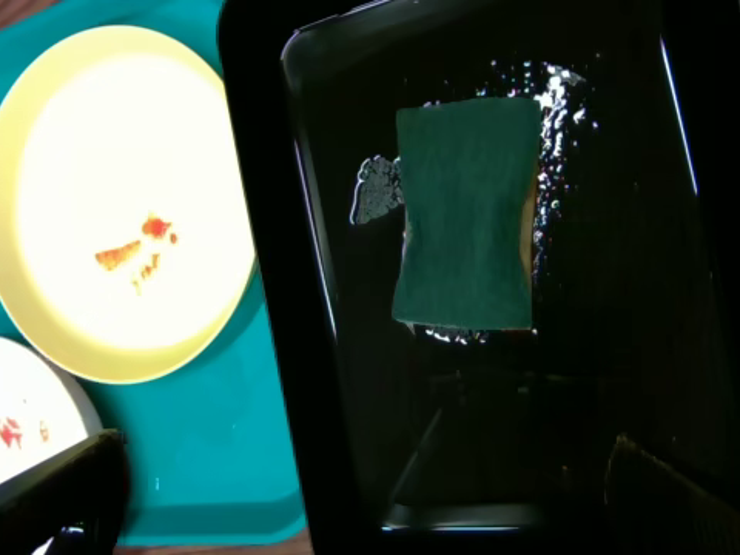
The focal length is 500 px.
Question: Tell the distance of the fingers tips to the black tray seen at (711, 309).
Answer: 17.3 centimetres in a straight line.

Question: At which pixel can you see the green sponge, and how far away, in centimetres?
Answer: (463, 215), 20.1 centimetres

